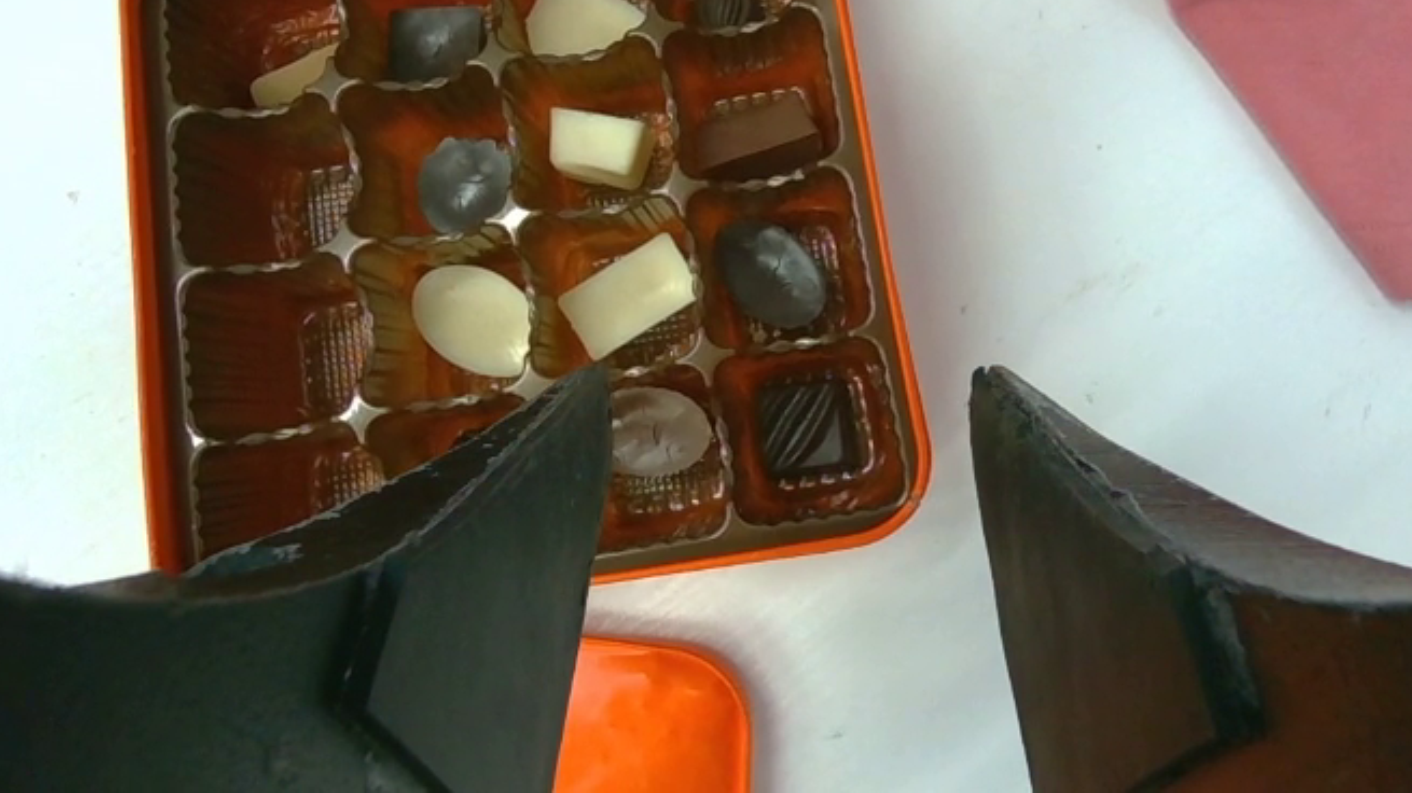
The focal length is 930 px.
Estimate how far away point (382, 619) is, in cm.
6.8
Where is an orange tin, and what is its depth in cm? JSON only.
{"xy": [302, 395], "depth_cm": 26.8}
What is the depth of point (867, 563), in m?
0.267
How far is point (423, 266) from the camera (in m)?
0.254
